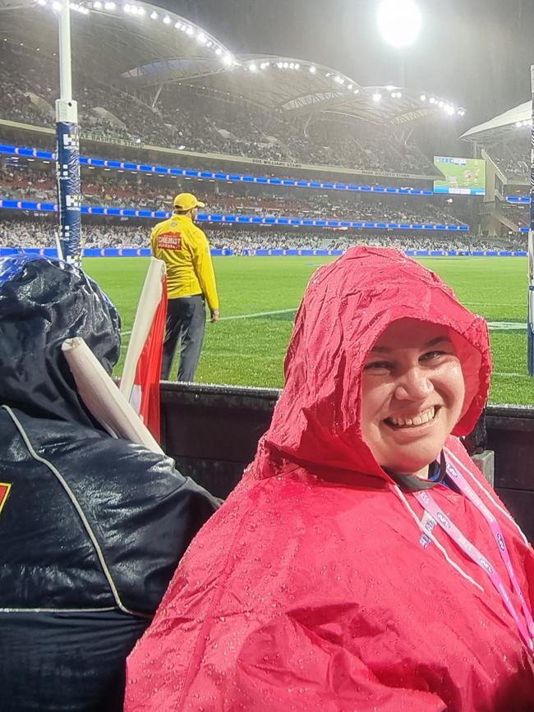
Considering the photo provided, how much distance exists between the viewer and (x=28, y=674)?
1.03 m

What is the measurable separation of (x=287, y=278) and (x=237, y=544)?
56.0 feet

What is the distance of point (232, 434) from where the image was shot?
270 centimetres

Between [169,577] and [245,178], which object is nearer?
[169,577]

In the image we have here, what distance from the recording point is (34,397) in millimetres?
1150

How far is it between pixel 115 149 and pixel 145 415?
2823 cm

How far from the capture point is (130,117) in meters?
30.4

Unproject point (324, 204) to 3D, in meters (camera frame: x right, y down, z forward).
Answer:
(2.95, -7.70, 35.16)

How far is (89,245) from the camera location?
88.3 ft

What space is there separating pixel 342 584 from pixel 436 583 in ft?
0.52

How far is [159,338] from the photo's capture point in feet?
8.14

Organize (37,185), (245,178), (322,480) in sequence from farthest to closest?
1. (245,178)
2. (37,185)
3. (322,480)

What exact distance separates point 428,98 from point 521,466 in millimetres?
37701

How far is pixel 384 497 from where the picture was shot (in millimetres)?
988

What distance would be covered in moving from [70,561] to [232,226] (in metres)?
31.4

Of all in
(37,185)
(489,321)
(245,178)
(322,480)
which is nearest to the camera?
(322,480)

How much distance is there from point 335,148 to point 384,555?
38310 millimetres

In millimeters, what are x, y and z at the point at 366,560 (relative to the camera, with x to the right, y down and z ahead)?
(129, 263, 889)

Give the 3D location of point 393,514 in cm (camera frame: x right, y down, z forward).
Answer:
(18, 22, 98)

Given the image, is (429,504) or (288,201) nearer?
(429,504)

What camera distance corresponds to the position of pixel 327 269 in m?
1.12

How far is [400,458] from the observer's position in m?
1.04

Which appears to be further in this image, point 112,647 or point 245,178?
point 245,178
